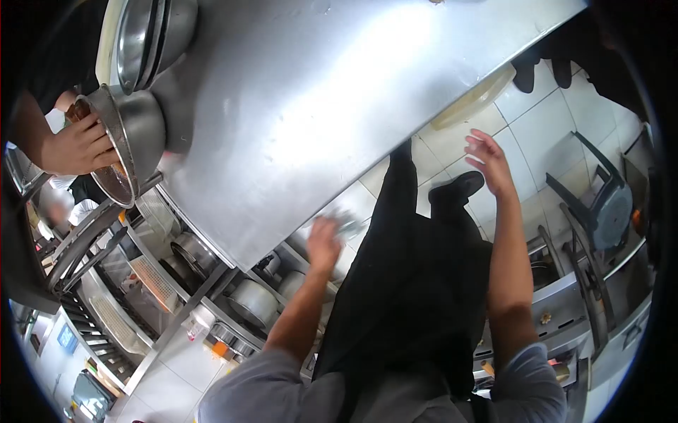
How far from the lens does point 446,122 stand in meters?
0.496

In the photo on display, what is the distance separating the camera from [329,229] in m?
0.505

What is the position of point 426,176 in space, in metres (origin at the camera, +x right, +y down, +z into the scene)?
(0.459, -0.196, 0.962)

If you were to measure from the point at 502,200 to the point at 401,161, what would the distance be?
518 mm

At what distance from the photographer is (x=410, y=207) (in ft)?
2.438

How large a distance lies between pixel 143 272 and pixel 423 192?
4.698 feet

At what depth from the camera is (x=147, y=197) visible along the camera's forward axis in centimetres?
94.1

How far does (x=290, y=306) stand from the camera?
0.447 meters

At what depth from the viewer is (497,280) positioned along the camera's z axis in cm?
30.5

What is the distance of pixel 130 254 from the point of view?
2.431 feet

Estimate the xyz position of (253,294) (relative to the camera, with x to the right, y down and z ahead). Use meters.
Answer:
(-0.422, 0.415, 1.072)

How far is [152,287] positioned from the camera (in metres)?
0.710

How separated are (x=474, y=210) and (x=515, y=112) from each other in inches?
29.09

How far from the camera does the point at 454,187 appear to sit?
89.0cm

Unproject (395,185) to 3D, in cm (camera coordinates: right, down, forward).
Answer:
(24.2, -12.1, 78.5)

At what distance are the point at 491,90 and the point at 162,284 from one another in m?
1.463
